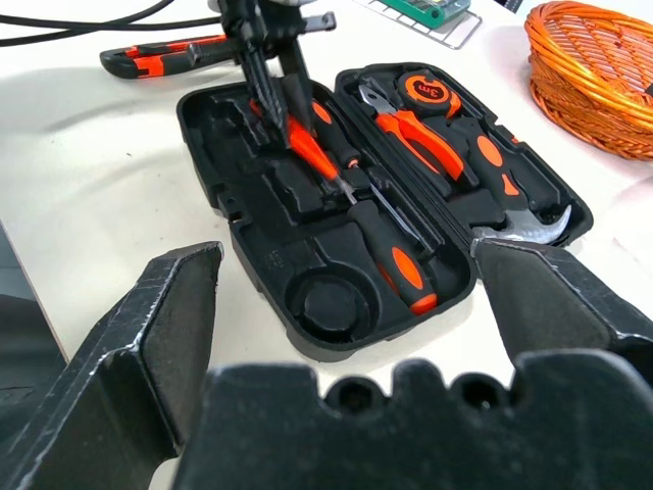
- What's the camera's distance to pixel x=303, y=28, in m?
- Measured from the camera, pixel x=303, y=28 is 0.27 metres away.
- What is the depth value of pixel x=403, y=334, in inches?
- The camera sees pixel x=403, y=334 at a depth of 9 inches.
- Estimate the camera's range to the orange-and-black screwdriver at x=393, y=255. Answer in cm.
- The orange-and-black screwdriver at x=393, y=255 is at a depth of 26 centimetres.
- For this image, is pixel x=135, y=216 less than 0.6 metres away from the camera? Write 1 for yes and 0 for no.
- 1
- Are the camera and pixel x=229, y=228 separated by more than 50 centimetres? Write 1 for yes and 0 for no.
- 0
